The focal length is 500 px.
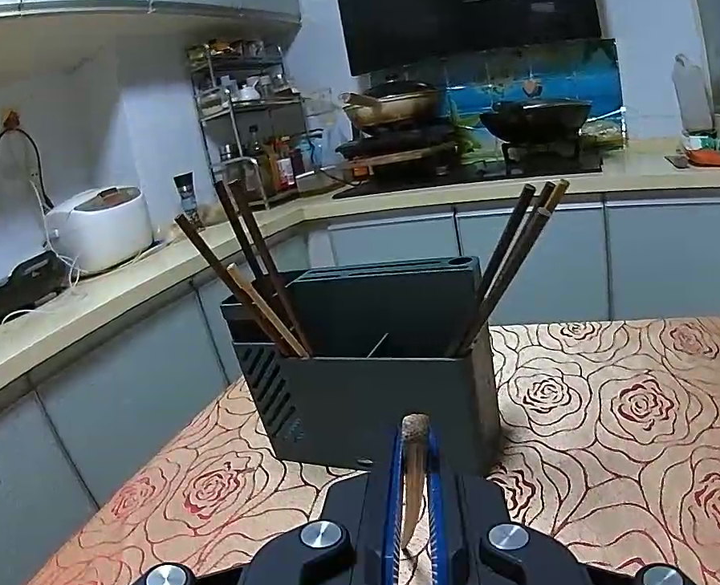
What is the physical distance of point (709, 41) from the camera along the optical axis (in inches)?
41.96

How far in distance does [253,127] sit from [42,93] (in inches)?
29.80

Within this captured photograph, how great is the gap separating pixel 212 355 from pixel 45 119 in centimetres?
99.3

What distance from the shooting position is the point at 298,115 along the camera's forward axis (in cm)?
183.7

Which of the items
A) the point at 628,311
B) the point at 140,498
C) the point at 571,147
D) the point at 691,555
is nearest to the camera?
the point at 691,555

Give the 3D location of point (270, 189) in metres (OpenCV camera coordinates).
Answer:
(-0.296, -0.334, 1.573)

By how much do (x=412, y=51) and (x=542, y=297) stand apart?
92.3 centimetres

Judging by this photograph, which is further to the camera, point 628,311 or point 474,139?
point 474,139

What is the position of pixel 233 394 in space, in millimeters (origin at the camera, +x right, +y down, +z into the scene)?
(-163, 128, 611)

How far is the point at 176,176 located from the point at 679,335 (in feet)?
4.393

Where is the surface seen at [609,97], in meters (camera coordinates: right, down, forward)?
(0.791, -0.651, 1.372)

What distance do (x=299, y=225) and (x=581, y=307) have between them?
2.591ft

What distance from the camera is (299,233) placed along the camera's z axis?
138.2cm

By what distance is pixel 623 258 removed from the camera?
103.6 cm

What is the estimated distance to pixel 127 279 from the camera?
0.972 m

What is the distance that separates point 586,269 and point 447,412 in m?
0.885

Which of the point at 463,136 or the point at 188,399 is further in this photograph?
the point at 463,136

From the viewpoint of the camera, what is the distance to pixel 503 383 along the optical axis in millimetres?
495

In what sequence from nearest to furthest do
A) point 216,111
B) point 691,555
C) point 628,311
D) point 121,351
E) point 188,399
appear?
point 691,555 → point 121,351 → point 188,399 → point 628,311 → point 216,111

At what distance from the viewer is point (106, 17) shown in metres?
1.029

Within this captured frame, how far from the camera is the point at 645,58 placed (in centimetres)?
126.6

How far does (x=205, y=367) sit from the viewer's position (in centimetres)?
104.7

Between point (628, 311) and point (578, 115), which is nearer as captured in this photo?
point (628, 311)
